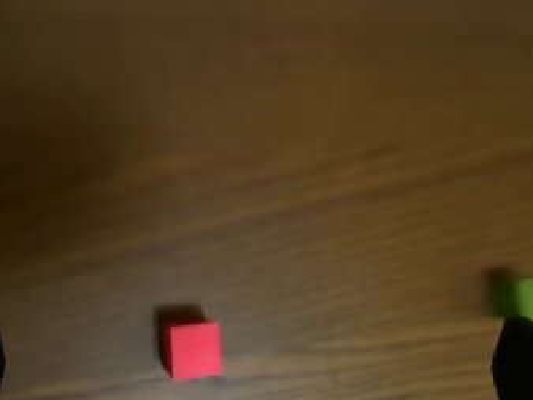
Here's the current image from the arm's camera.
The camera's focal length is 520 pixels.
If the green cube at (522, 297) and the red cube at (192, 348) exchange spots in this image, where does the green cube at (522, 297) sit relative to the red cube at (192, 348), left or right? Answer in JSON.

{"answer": "left"}

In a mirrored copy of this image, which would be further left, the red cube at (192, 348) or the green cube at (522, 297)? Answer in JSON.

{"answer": "the green cube"}

